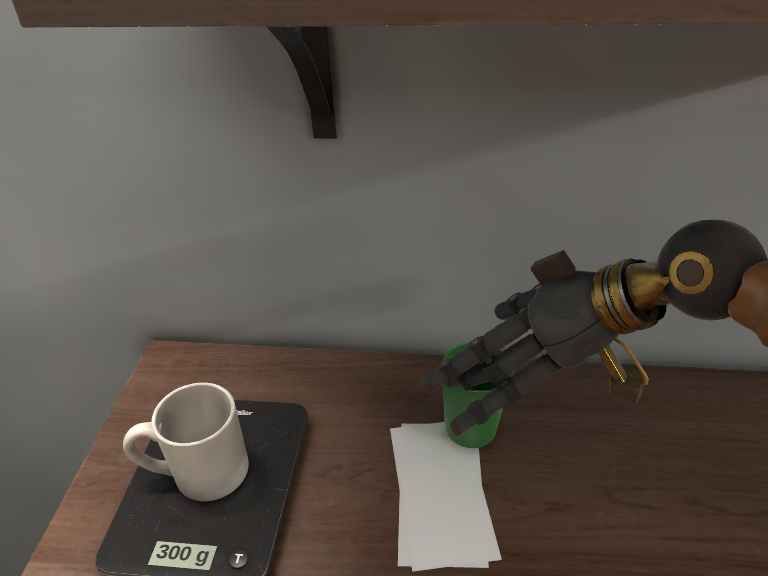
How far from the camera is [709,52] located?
0.590 metres

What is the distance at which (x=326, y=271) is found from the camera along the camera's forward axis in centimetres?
79.6

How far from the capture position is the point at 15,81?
68.4cm

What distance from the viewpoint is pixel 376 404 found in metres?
0.797

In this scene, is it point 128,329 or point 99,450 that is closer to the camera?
point 99,450

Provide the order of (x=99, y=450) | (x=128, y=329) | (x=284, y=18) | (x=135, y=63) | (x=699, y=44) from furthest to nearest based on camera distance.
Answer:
1. (x=128, y=329)
2. (x=99, y=450)
3. (x=135, y=63)
4. (x=699, y=44)
5. (x=284, y=18)

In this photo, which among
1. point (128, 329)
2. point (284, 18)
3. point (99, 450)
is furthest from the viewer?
point (128, 329)

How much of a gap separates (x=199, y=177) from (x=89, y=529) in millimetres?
383

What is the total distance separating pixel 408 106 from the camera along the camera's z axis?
25.73 inches

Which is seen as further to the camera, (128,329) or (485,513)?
(128,329)

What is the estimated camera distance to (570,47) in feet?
1.972

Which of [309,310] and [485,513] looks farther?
[309,310]

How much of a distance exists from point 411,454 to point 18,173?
54.1 cm

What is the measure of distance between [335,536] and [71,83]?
52.7 cm

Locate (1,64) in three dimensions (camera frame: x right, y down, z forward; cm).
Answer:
(-38.4, -22.4, 67.3)

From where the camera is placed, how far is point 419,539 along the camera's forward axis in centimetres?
65.9

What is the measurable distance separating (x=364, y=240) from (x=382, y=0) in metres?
0.414

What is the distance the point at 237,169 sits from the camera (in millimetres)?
720

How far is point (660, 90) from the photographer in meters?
0.616

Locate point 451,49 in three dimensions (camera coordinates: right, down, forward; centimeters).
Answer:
(6.2, -21.8, 61.4)

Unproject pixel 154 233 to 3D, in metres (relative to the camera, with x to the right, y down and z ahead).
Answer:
(-0.270, -0.064, 0.789)

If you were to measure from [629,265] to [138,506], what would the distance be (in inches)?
20.73

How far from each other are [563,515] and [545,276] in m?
0.257
